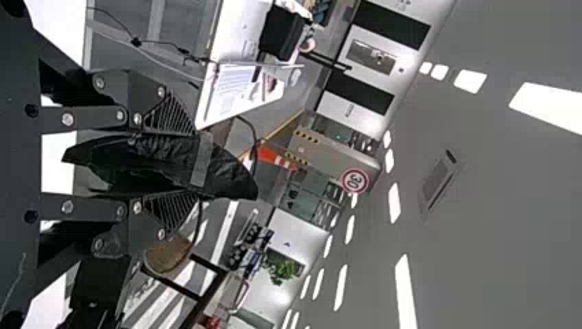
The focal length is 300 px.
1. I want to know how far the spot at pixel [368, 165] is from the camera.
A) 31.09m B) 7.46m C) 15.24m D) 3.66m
B
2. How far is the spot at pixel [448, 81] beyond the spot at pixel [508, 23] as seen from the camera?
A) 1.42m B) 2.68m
A
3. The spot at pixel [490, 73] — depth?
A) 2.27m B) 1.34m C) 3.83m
C
